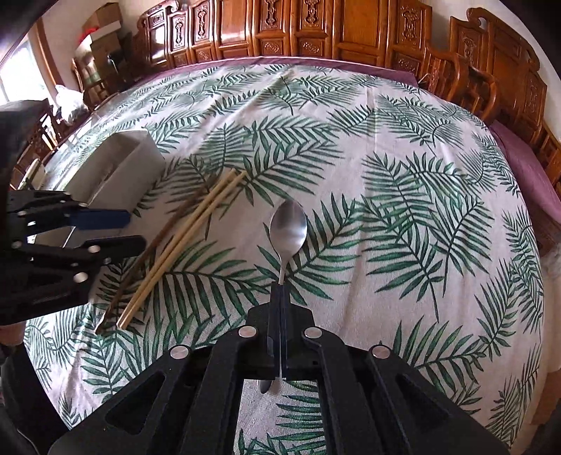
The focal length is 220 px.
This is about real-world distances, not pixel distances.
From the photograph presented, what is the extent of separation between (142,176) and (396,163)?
0.292 m

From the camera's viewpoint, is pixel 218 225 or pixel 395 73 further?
pixel 395 73

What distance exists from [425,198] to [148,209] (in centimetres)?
29.6

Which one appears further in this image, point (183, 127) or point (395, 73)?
point (395, 73)

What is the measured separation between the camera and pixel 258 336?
7.9cm

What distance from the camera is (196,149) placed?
9.80 inches

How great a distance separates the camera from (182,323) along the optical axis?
0.475 ft

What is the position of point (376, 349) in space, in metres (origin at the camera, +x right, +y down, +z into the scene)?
(0.036, 0.042, 0.066)

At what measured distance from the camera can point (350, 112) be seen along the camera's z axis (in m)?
0.270

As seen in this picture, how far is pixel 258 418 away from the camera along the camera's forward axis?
4.22 inches

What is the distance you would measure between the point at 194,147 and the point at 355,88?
1.024ft

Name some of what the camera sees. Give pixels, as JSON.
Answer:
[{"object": "metal spoon", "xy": [288, 229]}]

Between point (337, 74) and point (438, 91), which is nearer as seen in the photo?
point (337, 74)

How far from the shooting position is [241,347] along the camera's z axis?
7.2 cm

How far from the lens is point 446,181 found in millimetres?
195

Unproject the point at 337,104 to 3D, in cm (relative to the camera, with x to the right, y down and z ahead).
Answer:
(9.2, -20.8, 28.6)

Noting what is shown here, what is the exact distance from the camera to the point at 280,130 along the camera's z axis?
0.254 meters

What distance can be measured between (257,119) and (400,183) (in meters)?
0.208
